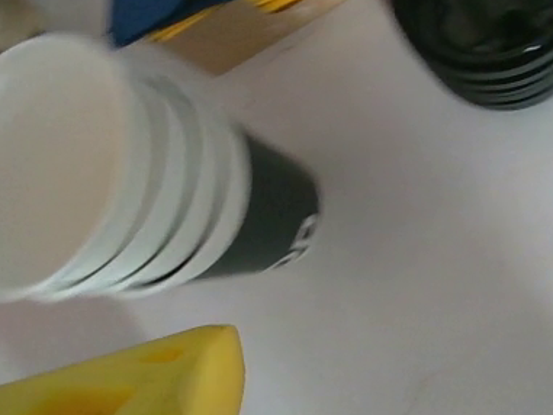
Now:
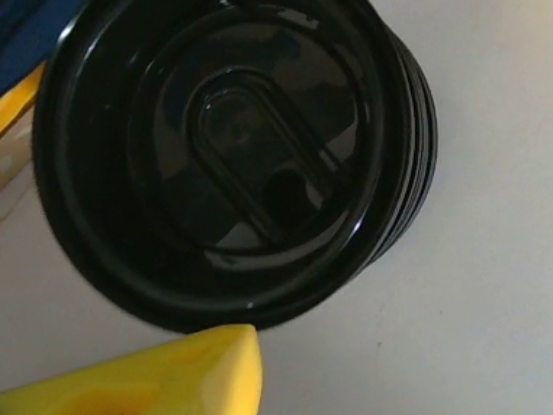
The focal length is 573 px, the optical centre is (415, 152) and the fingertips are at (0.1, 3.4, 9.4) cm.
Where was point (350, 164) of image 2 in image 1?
[549, 21]
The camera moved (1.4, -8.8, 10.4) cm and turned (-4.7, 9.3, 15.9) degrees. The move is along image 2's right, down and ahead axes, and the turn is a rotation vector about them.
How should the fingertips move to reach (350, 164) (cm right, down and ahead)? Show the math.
Same point in image 1: (549, 21)
Lens distortion: small
With the camera's turn undone = (549, 21) rotated by (4.7, -9.3, -15.9) degrees = (410, -45)
Shift in y = -45 - 164 = -209 px
Pixels from centre = -45 - 152 = -197 px
Depth = (focal length * move down - pixels from centre * move ahead) / shift = (573 * (-8.8) - (-197) * 10.4) / (-209) = (-5042.4 - (-2048.8)) / (-209) = -2993.6 / (-209) = 14.3 cm
Right of the camera = (x - centre x) * depth / focal length = (350 - 415) * 14.3 / 573 = -1.6 cm
Down from the camera = (y - centre y) * depth / focal length = (164 - 152) * 14.3 / 573 = 0.3 cm
Offset = (right, down, depth) - fingertips = (-1.6, 0.3, 14.3) - (0.1, 3.4, 9.4) = (-1.7, -3.1, 4.9) cm
Between the fingers? no
